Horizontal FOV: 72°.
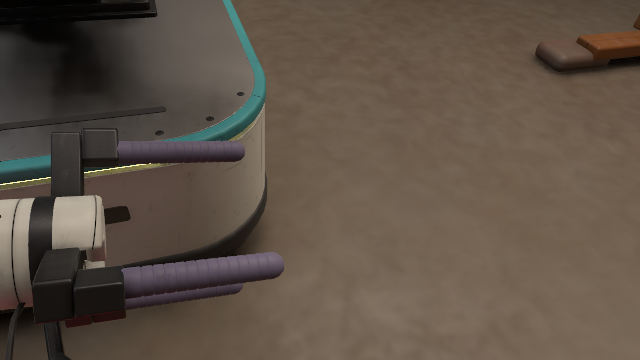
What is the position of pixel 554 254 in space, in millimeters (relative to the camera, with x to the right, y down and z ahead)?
(379, 120, 716)

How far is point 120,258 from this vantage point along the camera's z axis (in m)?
0.518

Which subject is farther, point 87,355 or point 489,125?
point 489,125

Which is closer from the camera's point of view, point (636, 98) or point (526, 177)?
point (526, 177)

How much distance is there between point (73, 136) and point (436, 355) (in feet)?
1.611

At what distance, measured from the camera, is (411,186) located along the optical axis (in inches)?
31.70

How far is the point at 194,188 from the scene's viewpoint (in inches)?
19.09

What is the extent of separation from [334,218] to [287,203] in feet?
0.275

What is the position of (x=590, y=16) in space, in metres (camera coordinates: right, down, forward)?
(0.919, -0.555, 1.504)

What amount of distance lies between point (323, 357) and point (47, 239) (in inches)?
15.40

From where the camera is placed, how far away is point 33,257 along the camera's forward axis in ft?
0.831

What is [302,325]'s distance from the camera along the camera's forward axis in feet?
1.929

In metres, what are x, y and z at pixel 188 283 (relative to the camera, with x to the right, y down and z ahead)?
(-0.075, 0.059, 0.252)

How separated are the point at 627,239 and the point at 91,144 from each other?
0.825 m

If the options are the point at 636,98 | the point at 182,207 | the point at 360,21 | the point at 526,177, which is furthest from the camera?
the point at 360,21

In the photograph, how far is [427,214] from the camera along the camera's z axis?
75.7cm

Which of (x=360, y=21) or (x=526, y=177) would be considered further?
(x=360, y=21)

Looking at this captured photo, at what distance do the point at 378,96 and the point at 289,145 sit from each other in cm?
27.9

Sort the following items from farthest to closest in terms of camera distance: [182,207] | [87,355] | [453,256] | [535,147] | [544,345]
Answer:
1. [535,147]
2. [453,256]
3. [544,345]
4. [87,355]
5. [182,207]

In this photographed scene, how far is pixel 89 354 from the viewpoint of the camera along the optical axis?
0.537 m

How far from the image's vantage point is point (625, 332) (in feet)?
2.041

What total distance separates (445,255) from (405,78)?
1.772 ft

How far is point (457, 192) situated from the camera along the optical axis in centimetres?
80.4
